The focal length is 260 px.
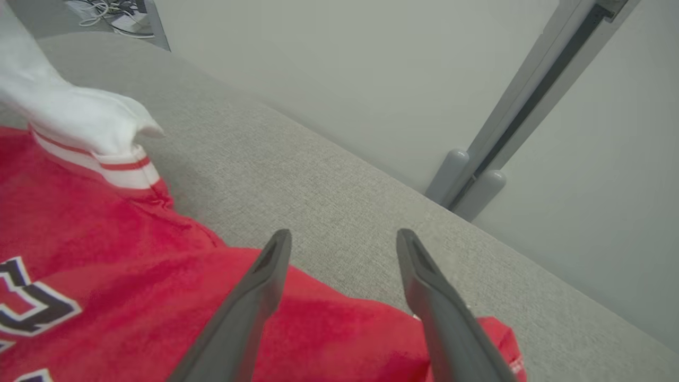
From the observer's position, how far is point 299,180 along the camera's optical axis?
0.686 feet

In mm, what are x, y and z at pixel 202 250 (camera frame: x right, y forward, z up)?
(-73, 139, -21)

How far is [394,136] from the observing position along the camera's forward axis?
0.503m

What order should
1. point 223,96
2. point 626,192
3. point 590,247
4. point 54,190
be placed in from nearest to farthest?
point 54,190, point 223,96, point 626,192, point 590,247

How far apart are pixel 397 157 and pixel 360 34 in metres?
0.224

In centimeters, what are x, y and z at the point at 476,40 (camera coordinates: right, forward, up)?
(18.1, 33.9, 22.6)

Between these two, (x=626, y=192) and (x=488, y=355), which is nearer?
(x=488, y=355)

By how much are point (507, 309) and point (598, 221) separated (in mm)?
352

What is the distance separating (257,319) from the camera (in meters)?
0.071

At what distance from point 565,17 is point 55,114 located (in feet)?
1.489

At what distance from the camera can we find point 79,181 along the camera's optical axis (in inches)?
6.15

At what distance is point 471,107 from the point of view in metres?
0.393

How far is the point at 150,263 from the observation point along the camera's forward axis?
0.125 metres

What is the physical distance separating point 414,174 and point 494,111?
18.4 cm

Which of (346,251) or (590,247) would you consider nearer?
(346,251)

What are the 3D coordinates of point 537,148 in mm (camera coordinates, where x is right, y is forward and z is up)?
(286, 371, 91)

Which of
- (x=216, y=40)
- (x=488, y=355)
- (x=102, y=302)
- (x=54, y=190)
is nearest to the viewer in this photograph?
(x=488, y=355)

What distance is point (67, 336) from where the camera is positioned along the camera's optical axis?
0.103 m

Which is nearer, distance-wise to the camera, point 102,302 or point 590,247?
point 102,302

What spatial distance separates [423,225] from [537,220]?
354mm

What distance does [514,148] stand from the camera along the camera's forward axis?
0.390 metres

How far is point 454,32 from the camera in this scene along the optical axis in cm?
34.7

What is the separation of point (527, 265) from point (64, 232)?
0.305 meters
